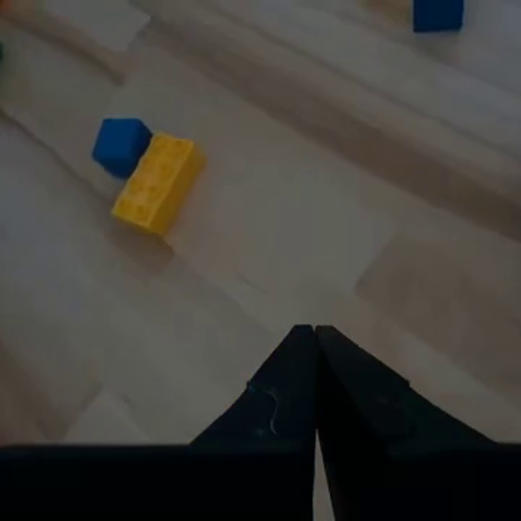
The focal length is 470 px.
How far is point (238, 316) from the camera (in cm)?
27.9
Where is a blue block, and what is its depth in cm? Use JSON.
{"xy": [437, 22], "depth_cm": 29.5}
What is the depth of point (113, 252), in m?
0.318
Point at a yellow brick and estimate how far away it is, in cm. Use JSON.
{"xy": [148, 203], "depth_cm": 29.7}
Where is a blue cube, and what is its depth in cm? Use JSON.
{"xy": [123, 142], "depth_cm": 30.6}
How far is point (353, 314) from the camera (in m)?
0.260
